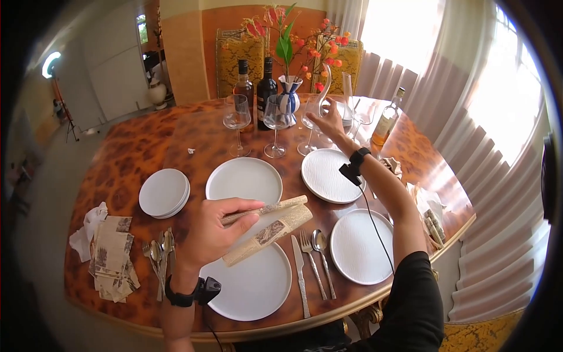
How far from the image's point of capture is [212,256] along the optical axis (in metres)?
0.212

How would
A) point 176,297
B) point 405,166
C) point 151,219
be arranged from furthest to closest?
point 405,166 > point 151,219 > point 176,297

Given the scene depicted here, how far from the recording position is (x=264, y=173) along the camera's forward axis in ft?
1.752

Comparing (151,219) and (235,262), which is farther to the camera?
(151,219)

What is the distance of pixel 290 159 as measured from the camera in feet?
2.162

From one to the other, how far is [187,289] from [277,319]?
0.236 m

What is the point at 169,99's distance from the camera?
2354 millimetres

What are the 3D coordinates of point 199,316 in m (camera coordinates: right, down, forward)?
(-0.173, 0.295, 0.271)

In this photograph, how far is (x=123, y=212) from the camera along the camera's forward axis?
43.9 centimetres

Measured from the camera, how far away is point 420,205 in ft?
1.778

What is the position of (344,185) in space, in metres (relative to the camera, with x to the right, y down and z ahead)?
(0.213, 0.022, 0.575)

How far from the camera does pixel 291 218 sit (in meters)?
0.254

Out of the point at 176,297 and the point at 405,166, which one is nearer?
the point at 176,297

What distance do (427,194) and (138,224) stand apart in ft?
3.558

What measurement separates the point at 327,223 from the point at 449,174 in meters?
1.520

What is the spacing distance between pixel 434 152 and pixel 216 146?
1211mm

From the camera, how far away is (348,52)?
122.3 centimetres

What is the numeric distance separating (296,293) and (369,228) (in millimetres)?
283

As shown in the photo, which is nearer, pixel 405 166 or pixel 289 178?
pixel 289 178

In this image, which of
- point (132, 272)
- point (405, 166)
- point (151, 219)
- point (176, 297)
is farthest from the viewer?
point (405, 166)

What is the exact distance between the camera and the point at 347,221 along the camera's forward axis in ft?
1.597

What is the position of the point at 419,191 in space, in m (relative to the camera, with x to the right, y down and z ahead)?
(0.579, 0.056, 0.587)

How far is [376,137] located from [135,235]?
1.012 m
